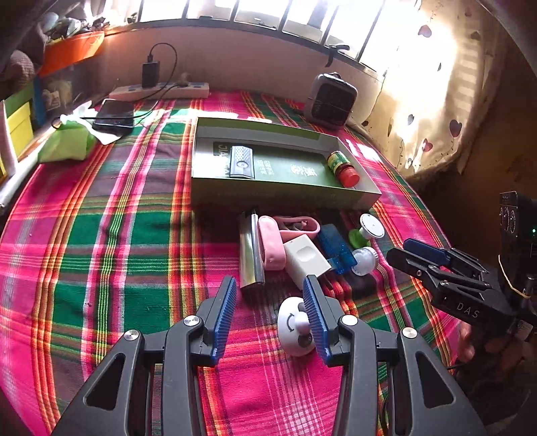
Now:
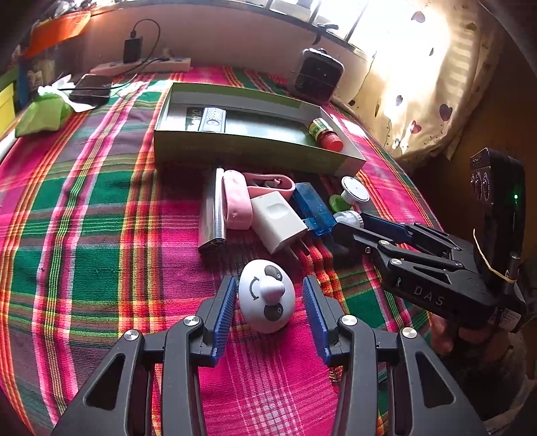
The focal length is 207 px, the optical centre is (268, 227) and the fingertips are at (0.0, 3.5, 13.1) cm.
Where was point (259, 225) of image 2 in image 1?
[291, 266]
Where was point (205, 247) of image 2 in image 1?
[247, 288]
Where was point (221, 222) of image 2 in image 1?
[260, 266]
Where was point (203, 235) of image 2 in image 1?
[244, 276]
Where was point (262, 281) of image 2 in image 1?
[297, 316]
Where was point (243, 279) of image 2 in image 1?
[281, 315]
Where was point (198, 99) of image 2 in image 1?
[223, 134]
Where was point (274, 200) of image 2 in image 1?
[303, 243]
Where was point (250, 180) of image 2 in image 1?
[281, 223]
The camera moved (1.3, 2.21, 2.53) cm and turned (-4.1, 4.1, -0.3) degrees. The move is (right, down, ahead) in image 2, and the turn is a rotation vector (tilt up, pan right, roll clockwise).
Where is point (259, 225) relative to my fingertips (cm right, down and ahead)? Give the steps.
Match in image 1: (291, 266)
Lens distortion: small
Corrected for the turn = (291, 266) rotated by (4.1, -4.1, 0.3) degrees = (276, 251)
Parallax in y = 251 − 225 = 26 px
Pixels from centre = 251 − 227 = 24 px
Depth = (focal length × move down − pixels from centre × move ahead) ÷ parallax = (207 × 2.21 − 24 × 2.53) ÷ 26 = (457.47 − 60.72) ÷ 26 = 396.75 ÷ 26 = 15.3 cm
Right of the camera = (x − centre x) × depth ÷ focal length = (259 − 268) × 15.3 ÷ 207 = -0.7 cm
Down from the camera = (y − centre y) × depth ÷ focal length = (225 − 227) × 15.3 ÷ 207 = -0.1 cm
Offset = (right, down, depth) − fingertips = (-0.7, -0.1, 15.3) − (0.0, 3.5, 13.1) = (-0.7, -3.6, 2.2) cm
Would the fingertips close on that exact spot? no
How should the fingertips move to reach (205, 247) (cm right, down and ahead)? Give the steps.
Match in image 1: (247, 288)
Lens distortion: small
Corrected for the turn = (247, 288) rotated by (4.1, -4.1, 0.3) degrees = (232, 273)
Parallax in x = 232 − 205 = 27 px
Pixels from centre = 232 − 268 = -36 px
Depth = (focal length × move right − pixels from centre × move ahead) ÷ parallax = (207 × 1.3 − (-36) × 2.53) ÷ 27 = (269.1 − (-91.08)) ÷ 27 = 360.18 ÷ 27 = 13.3 cm
Right of the camera = (x − centre x) × depth ÷ focal length = (205 − 268) × 13.3 ÷ 207 = -4.0 cm
Down from the camera = (y − centre y) × depth ÷ focal length = (247 − 227) × 13.3 ÷ 207 = 1.3 cm
Offset = (right, down, depth) − fingertips = (-4.0, 1.3, 13.3) − (0.0, 3.5, 13.1) = (-4.0, -2.2, 0.2) cm
Would the fingertips close on that exact spot? no
